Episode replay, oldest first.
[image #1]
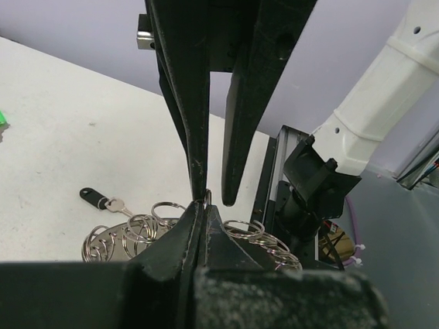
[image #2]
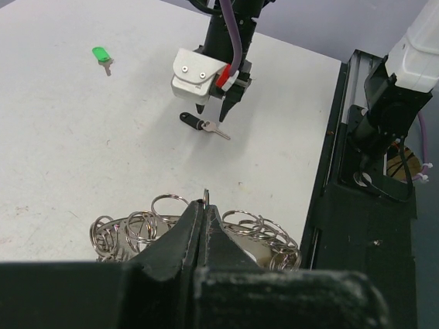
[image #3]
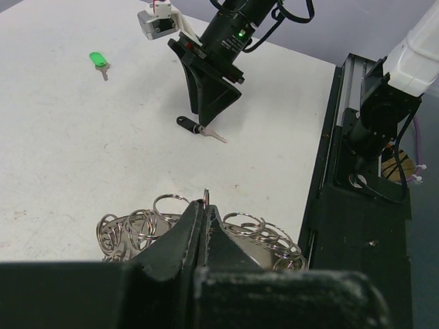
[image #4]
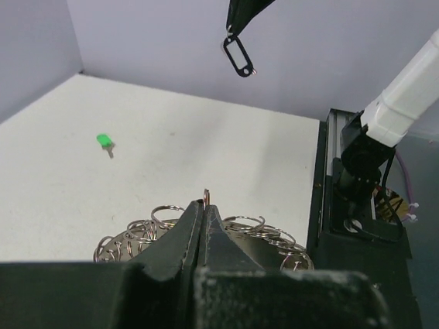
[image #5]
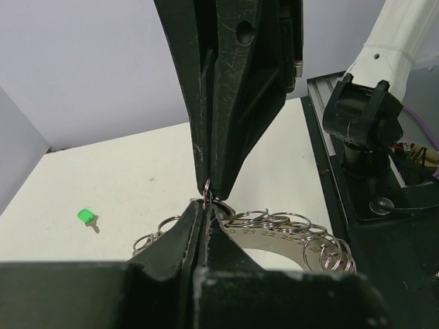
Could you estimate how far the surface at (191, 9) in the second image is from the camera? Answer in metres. about 0.774 meters
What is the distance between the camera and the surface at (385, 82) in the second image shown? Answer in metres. about 0.419 meters
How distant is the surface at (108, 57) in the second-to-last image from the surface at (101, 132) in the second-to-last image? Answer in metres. about 0.322 meters
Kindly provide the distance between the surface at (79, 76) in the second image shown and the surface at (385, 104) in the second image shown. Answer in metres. about 0.499 meters
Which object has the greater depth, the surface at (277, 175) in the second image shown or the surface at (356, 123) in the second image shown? the surface at (356, 123) in the second image shown
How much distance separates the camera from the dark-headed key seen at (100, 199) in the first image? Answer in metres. about 0.418 meters
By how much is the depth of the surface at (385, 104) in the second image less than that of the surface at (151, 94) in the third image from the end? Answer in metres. 0.121 meters
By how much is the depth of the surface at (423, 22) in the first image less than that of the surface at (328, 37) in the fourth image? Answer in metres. 0.403 meters
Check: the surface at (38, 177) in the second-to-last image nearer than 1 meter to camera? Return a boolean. true
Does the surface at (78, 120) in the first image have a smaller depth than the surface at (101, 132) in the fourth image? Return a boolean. true
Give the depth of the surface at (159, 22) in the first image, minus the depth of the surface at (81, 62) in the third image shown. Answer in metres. -0.470 meters
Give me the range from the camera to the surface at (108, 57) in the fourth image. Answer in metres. about 0.885 meters
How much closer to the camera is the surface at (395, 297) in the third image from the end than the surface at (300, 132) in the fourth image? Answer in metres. 0.336 meters
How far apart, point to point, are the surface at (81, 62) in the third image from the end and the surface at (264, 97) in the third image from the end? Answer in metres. about 0.354 meters
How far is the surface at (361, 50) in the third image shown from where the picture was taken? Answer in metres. about 0.717 meters
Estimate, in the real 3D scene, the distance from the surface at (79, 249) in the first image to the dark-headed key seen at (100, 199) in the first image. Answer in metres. about 0.082 meters
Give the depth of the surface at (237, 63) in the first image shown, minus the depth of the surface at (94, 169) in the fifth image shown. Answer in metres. -0.578 meters
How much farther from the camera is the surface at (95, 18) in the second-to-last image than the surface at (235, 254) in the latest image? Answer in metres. 0.735 meters
